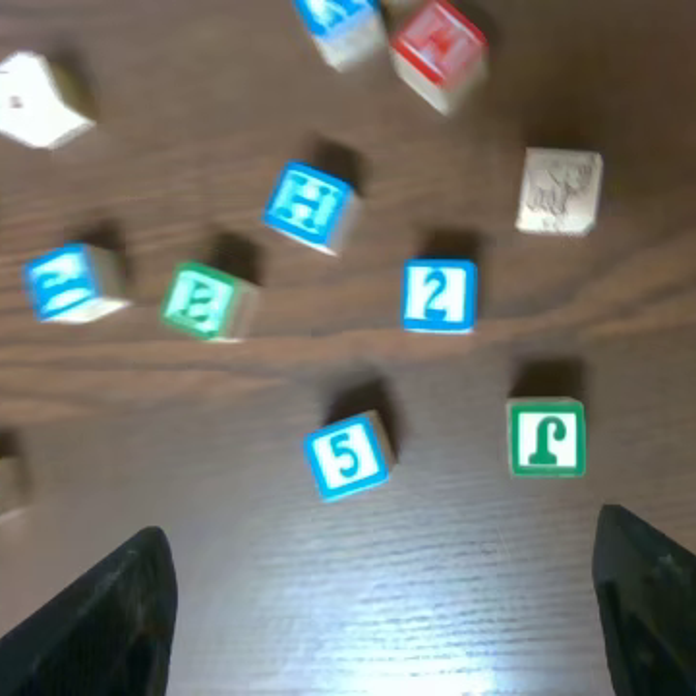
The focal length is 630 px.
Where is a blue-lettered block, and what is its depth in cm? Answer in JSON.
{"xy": [310, 213], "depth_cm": 27.6}
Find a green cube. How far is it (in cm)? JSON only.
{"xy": [548, 437], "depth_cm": 25.6}
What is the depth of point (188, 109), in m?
0.320
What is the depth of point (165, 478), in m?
0.317
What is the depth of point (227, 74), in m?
0.317
